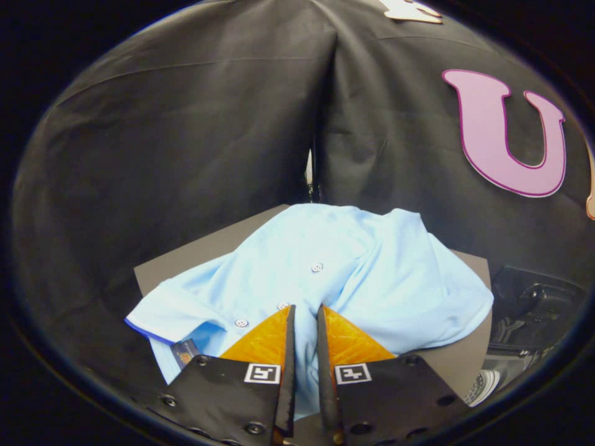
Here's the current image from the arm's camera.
farther of the spot at pixel <250, 363> and the spot at pixel <211, 164>:
The spot at pixel <211, 164>
camera depth of the spot at pixel <279, 167>:
526 mm
the spot at pixel <471, 234> camera distance:
360 mm
farthest of the spot at pixel <276, 277> and the spot at pixel <293, 310>:
The spot at pixel <276, 277>
the spot at pixel <213, 107> camera distance:
369 mm
